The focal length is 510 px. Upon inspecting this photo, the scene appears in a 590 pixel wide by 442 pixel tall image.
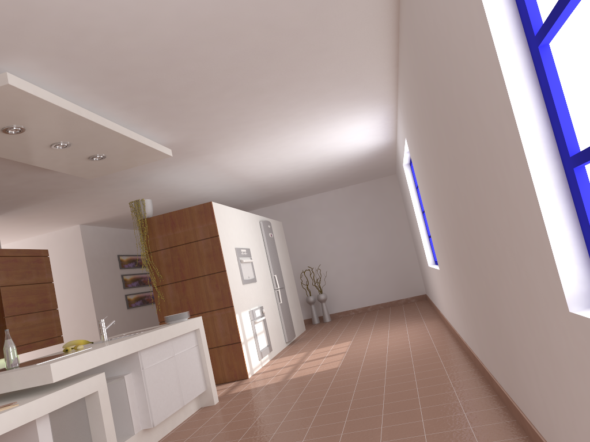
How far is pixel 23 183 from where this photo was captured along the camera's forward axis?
5231mm

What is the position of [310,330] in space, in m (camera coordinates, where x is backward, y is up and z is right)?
(-8.99, -1.92, 0.28)

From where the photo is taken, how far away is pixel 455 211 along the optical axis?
304 centimetres

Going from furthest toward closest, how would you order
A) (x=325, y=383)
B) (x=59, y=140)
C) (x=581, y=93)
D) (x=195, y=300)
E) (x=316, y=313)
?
(x=316, y=313)
(x=195, y=300)
(x=325, y=383)
(x=59, y=140)
(x=581, y=93)

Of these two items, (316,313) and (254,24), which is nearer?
(254,24)

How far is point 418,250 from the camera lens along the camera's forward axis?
28.7 ft

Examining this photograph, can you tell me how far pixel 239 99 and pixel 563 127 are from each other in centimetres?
323

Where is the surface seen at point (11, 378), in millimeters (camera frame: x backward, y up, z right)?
(-2726, -844, -1514)

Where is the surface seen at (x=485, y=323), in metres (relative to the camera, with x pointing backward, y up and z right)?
(-2.94, -0.59, 1.10)

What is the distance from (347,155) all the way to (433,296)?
7.93 feet

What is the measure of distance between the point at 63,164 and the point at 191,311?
2.16m

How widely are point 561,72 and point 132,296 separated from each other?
28.2 ft

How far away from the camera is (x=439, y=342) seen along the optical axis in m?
5.15

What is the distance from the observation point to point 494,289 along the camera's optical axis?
2.39 metres

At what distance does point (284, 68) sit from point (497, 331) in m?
2.39

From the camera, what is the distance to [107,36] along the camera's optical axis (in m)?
2.86

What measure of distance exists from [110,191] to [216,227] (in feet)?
5.28

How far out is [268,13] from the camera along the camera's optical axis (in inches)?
118

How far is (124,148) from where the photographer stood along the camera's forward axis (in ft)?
14.5

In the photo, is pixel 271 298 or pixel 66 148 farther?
pixel 271 298

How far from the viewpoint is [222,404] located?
4.55 meters

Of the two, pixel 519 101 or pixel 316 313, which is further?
pixel 316 313

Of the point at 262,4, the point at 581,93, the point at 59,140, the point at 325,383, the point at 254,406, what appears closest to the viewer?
the point at 581,93
